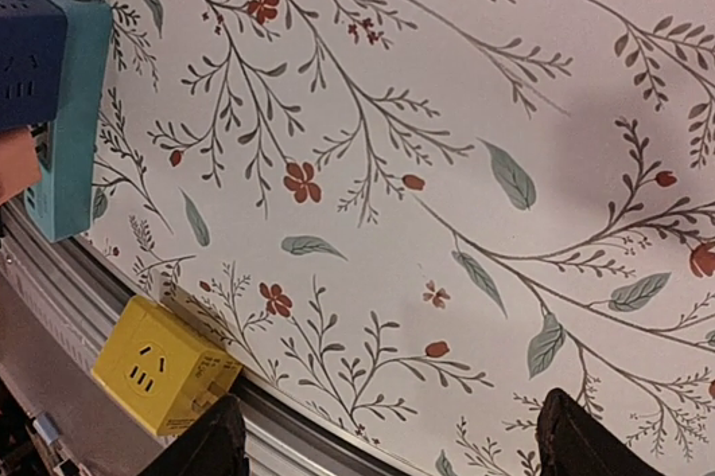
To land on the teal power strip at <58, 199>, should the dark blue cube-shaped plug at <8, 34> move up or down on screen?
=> Down
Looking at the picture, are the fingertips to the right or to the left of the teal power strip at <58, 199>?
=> Right
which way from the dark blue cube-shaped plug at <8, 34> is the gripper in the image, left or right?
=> Right
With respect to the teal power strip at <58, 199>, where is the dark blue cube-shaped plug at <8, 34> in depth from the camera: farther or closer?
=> Closer
